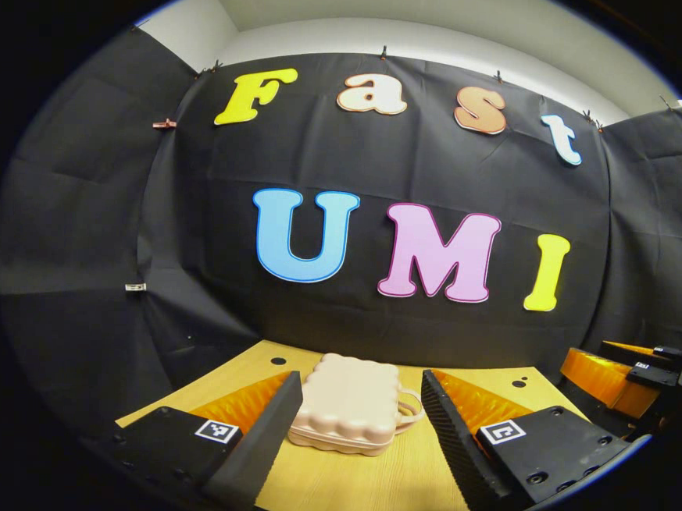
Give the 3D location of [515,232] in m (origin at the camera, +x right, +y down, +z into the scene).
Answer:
(0.553, -0.087, 0.657)

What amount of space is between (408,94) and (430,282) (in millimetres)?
751

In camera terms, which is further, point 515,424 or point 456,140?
point 456,140

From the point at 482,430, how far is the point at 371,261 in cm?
66.3

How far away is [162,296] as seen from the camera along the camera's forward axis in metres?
0.731

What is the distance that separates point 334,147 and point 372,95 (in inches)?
11.53

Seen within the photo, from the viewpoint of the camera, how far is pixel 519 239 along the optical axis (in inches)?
25.79

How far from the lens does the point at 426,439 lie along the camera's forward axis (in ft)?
1.281

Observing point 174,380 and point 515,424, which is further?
point 174,380

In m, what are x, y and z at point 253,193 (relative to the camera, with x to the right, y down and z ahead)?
(-0.281, -0.223, 0.744)

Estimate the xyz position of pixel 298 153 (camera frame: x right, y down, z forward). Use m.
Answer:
(-0.140, -0.370, 0.731)

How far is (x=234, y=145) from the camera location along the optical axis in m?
0.746

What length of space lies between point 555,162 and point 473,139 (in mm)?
381

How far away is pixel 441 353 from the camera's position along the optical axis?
73.4 centimetres

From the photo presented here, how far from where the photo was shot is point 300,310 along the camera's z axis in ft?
2.558

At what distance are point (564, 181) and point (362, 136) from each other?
2.590 feet

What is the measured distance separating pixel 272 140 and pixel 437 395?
0.866 m

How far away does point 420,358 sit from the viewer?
2.460 ft

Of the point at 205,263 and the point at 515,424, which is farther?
the point at 205,263

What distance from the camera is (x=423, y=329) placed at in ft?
2.393

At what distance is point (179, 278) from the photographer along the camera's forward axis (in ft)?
2.552
